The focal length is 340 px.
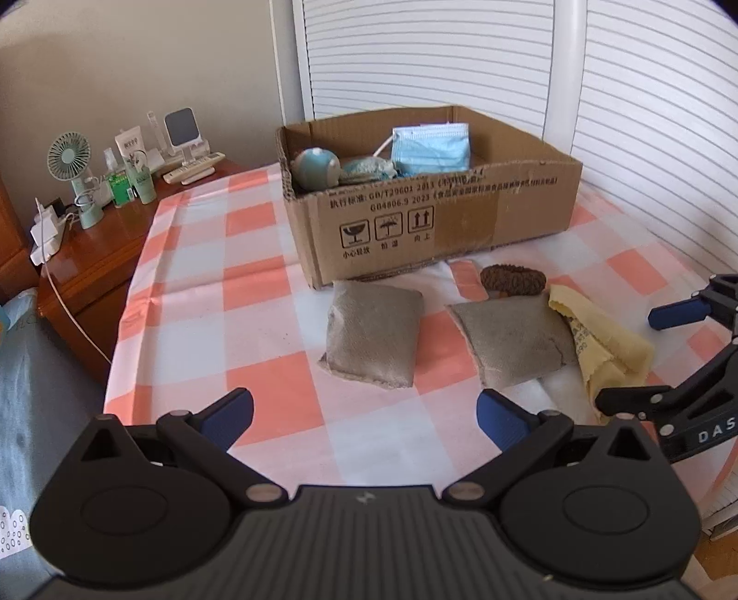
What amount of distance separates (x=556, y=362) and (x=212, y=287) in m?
0.264

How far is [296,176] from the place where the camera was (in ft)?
1.065

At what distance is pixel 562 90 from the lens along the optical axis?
369 mm

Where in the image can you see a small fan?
[69, 162]

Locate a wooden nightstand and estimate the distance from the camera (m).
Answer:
(92, 249), 0.461 m

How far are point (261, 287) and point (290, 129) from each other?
0.782ft

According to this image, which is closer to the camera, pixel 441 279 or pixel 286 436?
pixel 286 436

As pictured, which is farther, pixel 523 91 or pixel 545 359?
pixel 523 91

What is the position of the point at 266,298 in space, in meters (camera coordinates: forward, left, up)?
(0.258, 0.076, 0.009)

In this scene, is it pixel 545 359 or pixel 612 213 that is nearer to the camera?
pixel 545 359

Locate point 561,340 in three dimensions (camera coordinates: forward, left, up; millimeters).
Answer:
(193, -124, -19)

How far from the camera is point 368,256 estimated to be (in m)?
0.248

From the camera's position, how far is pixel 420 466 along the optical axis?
162 millimetres

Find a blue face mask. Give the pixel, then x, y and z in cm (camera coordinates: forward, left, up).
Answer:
(431, 148), at (34.4, -7.3, 17.7)

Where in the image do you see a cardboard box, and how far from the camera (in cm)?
(434, 222), 24.3 cm

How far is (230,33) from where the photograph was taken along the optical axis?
65.7 cm

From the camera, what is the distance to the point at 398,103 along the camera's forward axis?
0.675 metres

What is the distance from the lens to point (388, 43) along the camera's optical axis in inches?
23.05

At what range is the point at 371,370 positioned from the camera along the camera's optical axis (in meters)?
0.190

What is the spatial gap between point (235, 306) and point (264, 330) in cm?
3.9

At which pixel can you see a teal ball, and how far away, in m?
(316, 166), 0.313 m

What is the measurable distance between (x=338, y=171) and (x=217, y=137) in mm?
730
